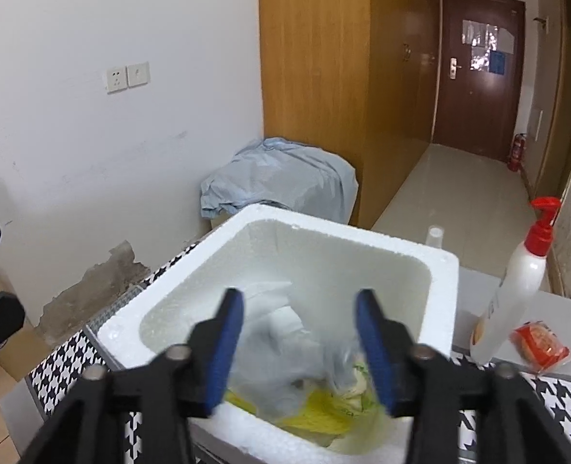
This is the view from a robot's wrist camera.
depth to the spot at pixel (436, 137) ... 10.6 feet.
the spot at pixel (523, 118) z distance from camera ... 7.9 feet.
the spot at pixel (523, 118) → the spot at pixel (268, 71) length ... 10.0 feet.
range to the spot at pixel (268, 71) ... 4.5 feet.
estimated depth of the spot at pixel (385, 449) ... 0.3 feet.
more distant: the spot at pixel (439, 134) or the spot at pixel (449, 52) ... The spot at pixel (439, 134).
